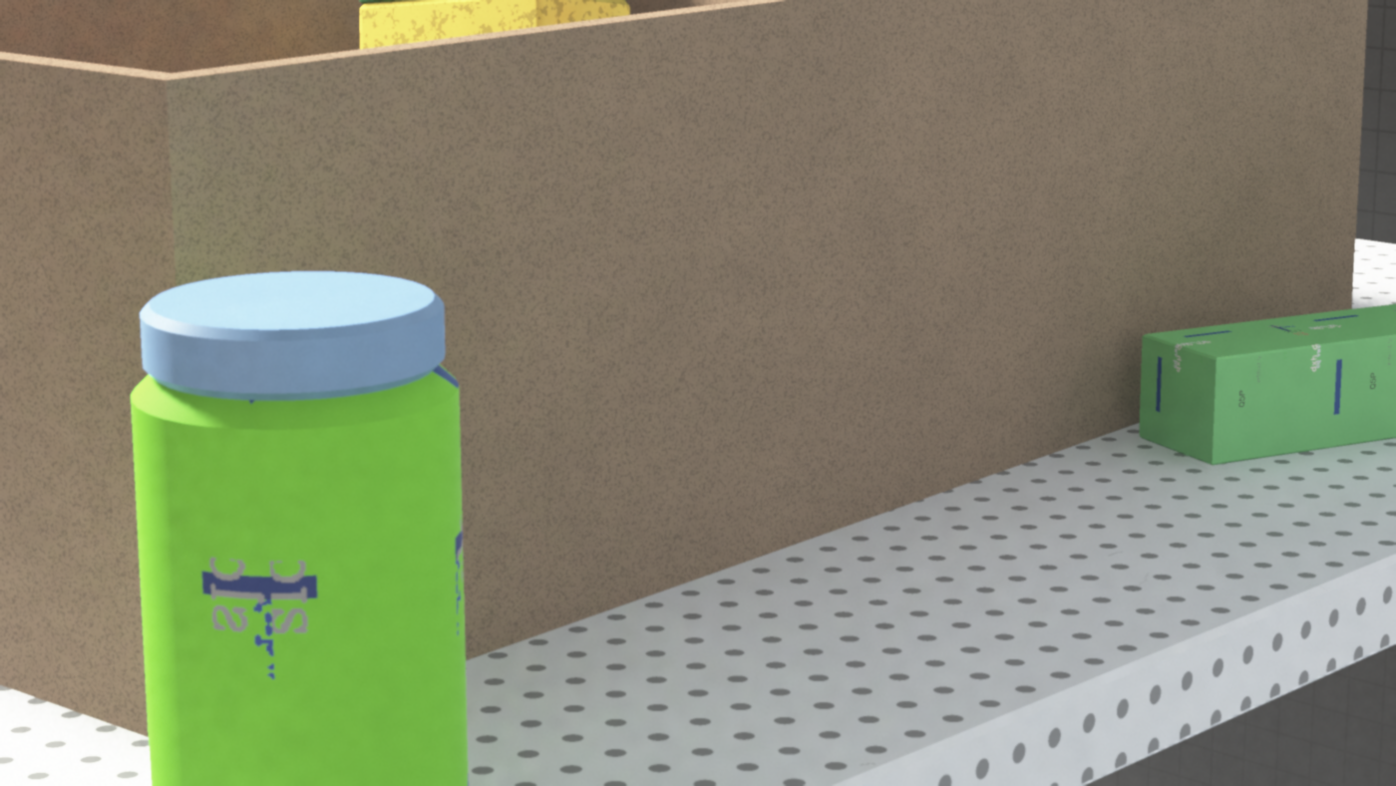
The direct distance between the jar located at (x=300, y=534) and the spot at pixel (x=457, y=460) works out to 44 millimeters.
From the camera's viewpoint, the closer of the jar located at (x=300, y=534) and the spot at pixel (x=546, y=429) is the jar located at (x=300, y=534).
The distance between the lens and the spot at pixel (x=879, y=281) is 911 millimeters.
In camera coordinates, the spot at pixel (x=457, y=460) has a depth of 622 millimeters.
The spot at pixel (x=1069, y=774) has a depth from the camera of 770 millimeters.
